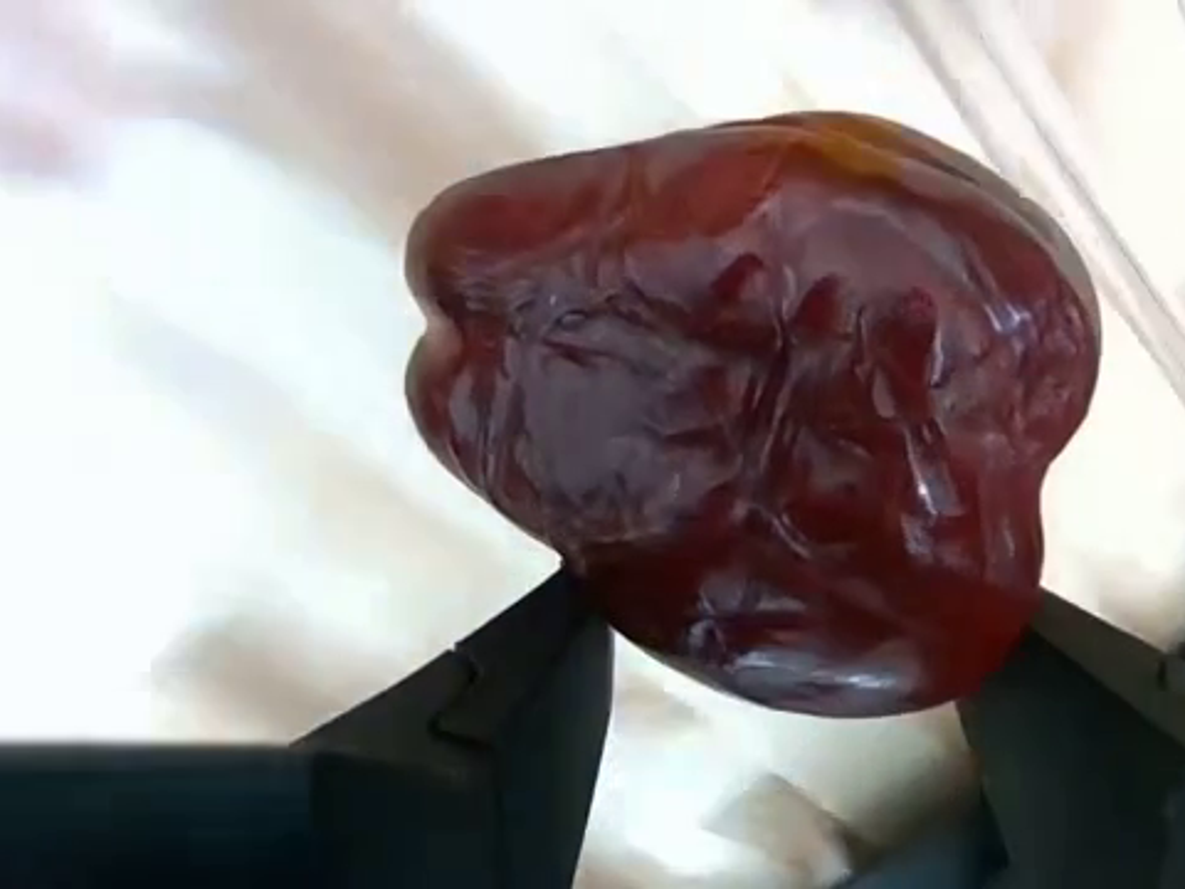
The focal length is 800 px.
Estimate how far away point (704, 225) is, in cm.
7.6
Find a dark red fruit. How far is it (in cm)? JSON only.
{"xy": [754, 406], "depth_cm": 7.8}
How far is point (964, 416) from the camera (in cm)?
7.8
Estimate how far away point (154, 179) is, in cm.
15.8
